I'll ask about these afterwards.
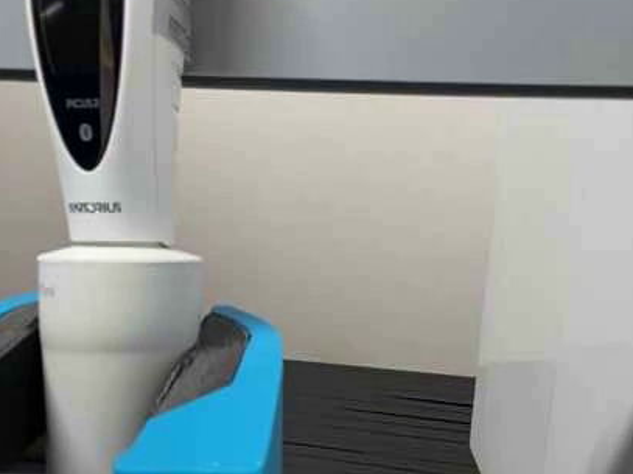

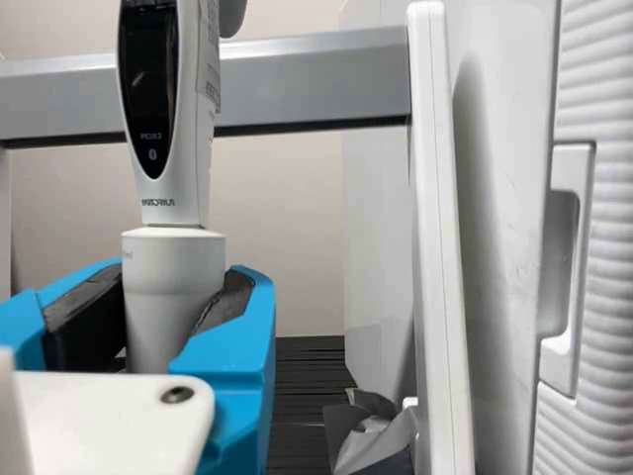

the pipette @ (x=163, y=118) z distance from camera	4.3 inches
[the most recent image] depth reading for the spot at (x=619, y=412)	7.0 inches
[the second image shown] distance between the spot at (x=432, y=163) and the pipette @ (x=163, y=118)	5.8 inches
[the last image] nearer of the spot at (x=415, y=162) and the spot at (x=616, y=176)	the spot at (x=616, y=176)
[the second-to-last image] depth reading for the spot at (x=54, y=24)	4.5 inches
